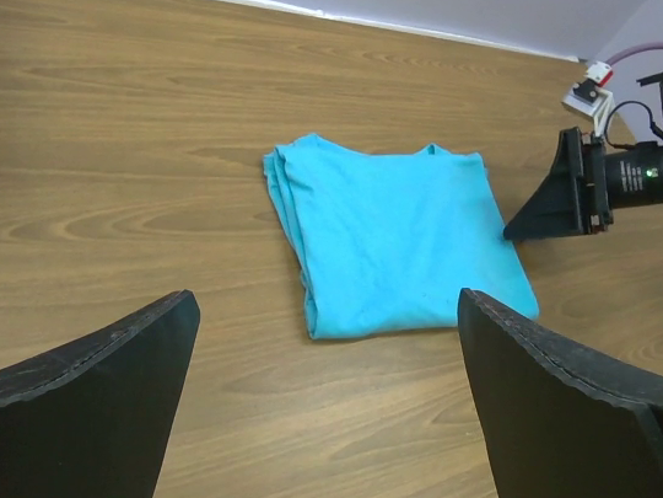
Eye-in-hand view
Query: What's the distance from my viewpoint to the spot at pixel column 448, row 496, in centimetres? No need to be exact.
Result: 38cm
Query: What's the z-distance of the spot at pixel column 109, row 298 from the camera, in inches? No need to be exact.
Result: 14in
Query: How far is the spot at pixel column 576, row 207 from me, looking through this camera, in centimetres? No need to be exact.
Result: 45cm
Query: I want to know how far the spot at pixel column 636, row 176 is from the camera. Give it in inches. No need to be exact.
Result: 17in
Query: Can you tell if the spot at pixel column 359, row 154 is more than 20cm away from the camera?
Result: Yes
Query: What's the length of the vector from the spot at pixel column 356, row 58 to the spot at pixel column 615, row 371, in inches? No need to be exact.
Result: 24in
